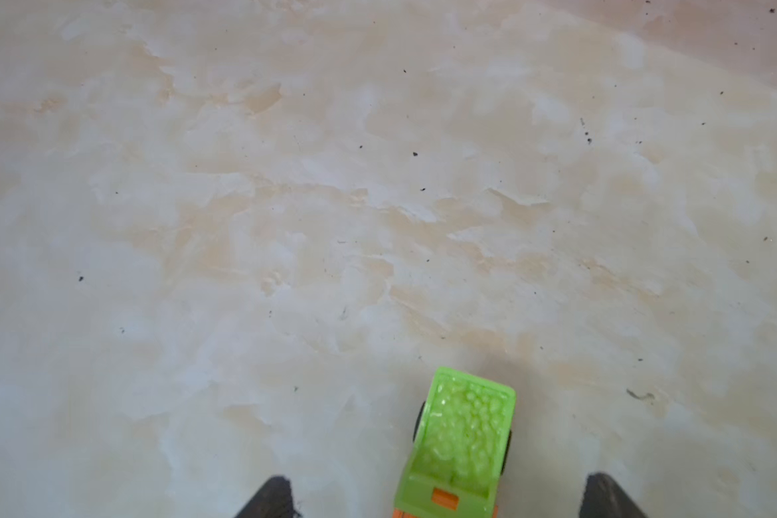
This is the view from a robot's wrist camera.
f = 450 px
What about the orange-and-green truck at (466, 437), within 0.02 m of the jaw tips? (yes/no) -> No.
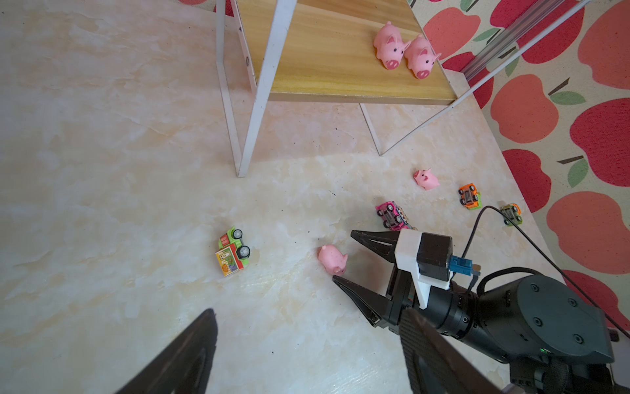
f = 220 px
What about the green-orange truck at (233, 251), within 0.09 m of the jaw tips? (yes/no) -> No.
